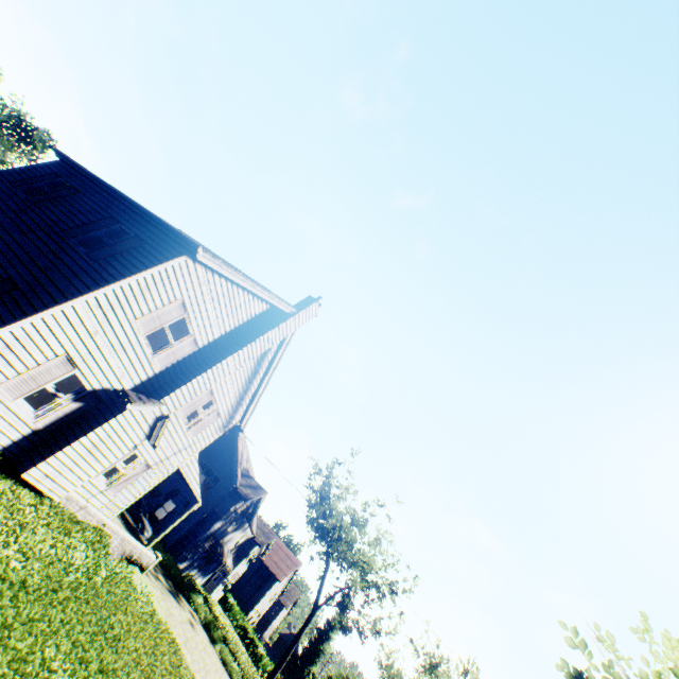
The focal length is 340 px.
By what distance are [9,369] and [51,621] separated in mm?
6191

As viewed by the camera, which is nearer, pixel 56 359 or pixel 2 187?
pixel 56 359

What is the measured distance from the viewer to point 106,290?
9.33m

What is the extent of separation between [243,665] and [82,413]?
112ft

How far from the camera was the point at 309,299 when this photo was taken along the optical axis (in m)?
16.8

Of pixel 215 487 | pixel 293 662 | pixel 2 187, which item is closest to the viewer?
pixel 2 187

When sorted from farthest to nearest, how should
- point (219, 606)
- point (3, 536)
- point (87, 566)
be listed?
1. point (219, 606)
2. point (87, 566)
3. point (3, 536)

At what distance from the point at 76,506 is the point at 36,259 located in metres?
8.79

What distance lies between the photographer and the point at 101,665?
345 inches

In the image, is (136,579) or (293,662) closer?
(136,579)

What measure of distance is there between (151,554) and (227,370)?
12071mm

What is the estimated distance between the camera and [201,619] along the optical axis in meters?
25.0

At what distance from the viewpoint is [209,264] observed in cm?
1100

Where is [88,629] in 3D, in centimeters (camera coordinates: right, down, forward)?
(-687, 795, 930)

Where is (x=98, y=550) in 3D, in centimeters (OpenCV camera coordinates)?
(-922, 804, 1297)

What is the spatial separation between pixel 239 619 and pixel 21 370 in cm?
4826

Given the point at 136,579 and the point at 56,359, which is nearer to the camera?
the point at 56,359

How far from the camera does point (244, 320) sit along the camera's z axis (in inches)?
564

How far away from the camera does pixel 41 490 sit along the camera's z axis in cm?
1085

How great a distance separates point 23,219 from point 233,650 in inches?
1395

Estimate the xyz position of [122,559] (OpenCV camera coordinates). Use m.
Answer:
(-10.40, 10.56, 16.28)

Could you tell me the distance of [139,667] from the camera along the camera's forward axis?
11.7 meters

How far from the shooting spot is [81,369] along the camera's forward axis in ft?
32.7
